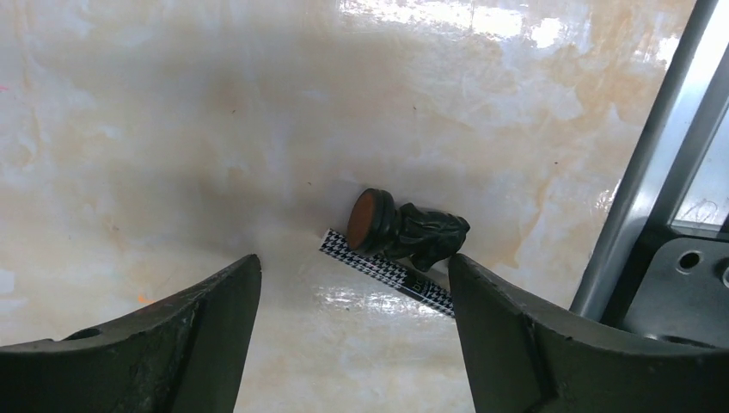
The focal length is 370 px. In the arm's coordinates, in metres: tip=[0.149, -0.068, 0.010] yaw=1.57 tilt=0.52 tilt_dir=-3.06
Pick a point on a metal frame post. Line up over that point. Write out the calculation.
Metal frame post: pixel (653, 155)
Going straight down, the gripper lands at: (354, 260)
Error right in the image ≈ 0.109 m
Error up in the image ≈ 0.043 m
Image right, in the arm's axes = (cos(yaw), sin(yaw)) = (cos(1.57), sin(1.57)) = (0.001, 1.000)
Image up, in the arm's axes = (-sin(yaw), cos(yaw)) = (-1.000, 0.001)
Move = error right × image right + error up × image up = 0.109 × (0.001, 1.000) + 0.043 × (-1.000, 0.001) = (-0.043, 0.109) m
New position = tip + move = (0.149, -0.068) + (-0.043, 0.109) = (0.106, 0.041) m
Distance to move = √((-0.043)² + 0.109²) = 0.117 m
Lined up before moving (within 0.02 m)? 0.117 ≥ 0.02, so no
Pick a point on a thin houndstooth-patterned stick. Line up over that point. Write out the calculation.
Thin houndstooth-patterned stick: pixel (387, 269)
Going straight down, the gripper lands at: (354, 260)
Error right in the image ≈ 0.013 m
Error up in the image ≈ -0.003 m
Image right, in the arm's axes = (cos(yaw), sin(yaw)) = (cos(1.57), sin(1.57)) = (0.001, 1.000)
Image up, in the arm's axes = (-sin(yaw), cos(yaw)) = (-1.000, 0.001)
Move = error right × image right + error up × image up = 0.013 × (0.001, 1.000) + (-0.003) × (-1.000, 0.001) = (0.003, 0.013) m
New position = tip + move = (0.149, -0.068) + (0.003, 0.013) = (0.152, -0.055) m
Distance to move = √(0.003² + 0.013²) = 0.013 m
Lined up before moving (within 0.02 m)? 0.013 < 0.02, so yes
